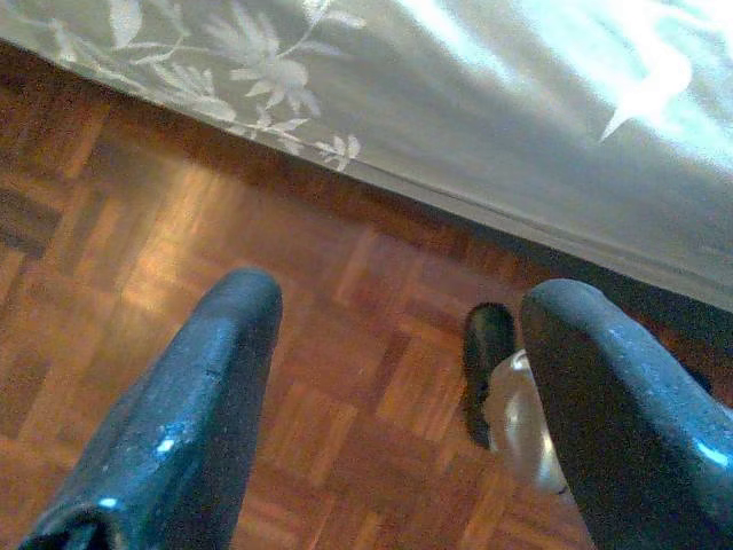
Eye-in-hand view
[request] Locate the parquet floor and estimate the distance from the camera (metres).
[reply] [172, 251], 0.664 m
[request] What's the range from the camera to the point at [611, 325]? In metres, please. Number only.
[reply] 0.075
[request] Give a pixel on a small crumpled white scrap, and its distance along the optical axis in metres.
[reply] small crumpled white scrap not found
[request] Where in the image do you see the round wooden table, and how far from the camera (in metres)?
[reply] no round wooden table in view
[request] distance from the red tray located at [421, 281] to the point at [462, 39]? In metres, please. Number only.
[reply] not in frame
